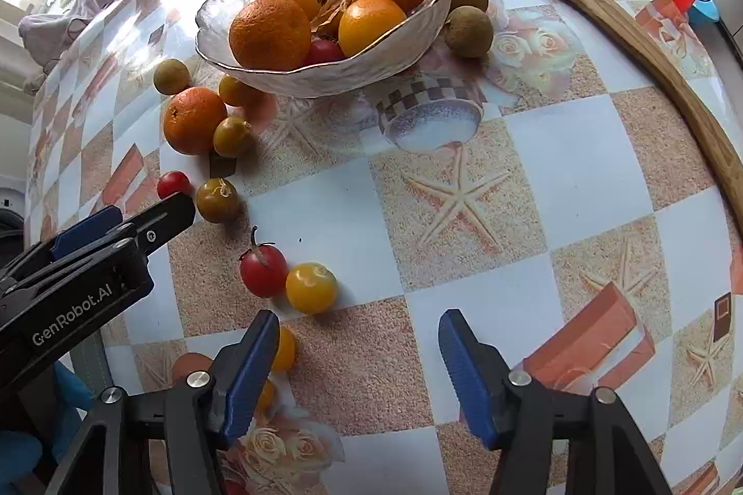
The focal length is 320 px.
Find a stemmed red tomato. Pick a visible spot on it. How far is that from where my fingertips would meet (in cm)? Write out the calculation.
Where the fingertips would meet: pixel (360, 323), depth ≈ 12.9 cm
Stemmed red tomato: pixel (263, 270), depth ≈ 13.1 cm
Forward = object depth − fingertip depth = 13.1 − 12.9 = 0.2 cm
Right of the fingertips ≈ -4.2 cm
Down from the fingertips ≈ -2.2 cm
Distance = √(forward² + right² + down²) = √(0.2² + (-4.2)² + (-2.2)²) = 4.7 cm
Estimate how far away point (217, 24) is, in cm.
12.4
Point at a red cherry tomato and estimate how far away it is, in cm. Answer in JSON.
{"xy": [174, 184], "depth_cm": 15.5}
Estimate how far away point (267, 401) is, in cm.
13.5
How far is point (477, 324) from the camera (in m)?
0.123
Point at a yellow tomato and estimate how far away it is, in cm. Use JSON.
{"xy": [311, 287], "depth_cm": 12.5}
